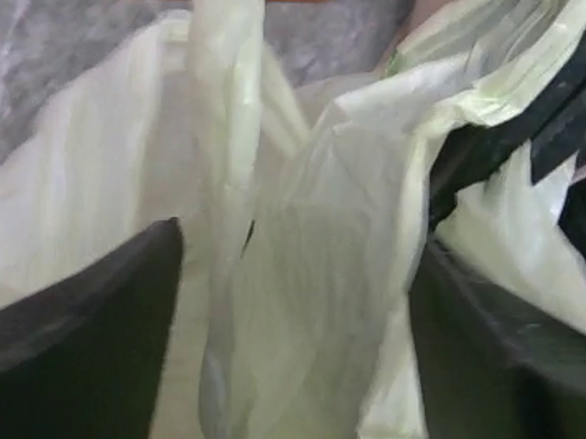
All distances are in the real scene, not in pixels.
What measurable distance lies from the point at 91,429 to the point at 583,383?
74mm

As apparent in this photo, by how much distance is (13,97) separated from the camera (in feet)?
1.135

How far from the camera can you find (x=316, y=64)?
18.00 inches

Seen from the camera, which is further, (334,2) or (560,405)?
(334,2)

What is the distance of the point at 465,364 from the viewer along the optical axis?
0.101 meters

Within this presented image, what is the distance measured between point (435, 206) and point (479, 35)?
0.039 m

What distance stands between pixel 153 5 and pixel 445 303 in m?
0.349

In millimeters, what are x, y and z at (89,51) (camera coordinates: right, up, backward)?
(-119, 99, -375)

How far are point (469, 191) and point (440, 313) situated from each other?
0.110 ft

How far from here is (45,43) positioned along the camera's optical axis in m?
0.363

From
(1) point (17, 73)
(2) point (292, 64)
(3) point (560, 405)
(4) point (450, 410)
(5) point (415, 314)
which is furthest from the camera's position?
(2) point (292, 64)

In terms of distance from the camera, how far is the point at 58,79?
36.1 cm

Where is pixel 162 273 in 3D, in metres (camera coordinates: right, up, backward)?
(-0.028, -0.012, -0.143)

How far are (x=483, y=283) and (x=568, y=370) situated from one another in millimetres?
37

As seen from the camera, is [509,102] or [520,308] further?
[509,102]

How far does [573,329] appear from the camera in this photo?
89mm

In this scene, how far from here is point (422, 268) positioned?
135mm

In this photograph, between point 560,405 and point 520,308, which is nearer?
point 560,405

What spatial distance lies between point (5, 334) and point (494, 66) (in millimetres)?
102

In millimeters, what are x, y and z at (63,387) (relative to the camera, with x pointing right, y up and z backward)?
(-32, -23, -93)

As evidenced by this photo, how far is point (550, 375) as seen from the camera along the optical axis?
6.9 cm

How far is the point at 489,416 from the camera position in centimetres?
8.8

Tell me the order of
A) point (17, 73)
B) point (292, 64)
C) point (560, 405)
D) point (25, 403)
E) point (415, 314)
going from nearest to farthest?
point (560, 405) → point (25, 403) → point (415, 314) → point (17, 73) → point (292, 64)
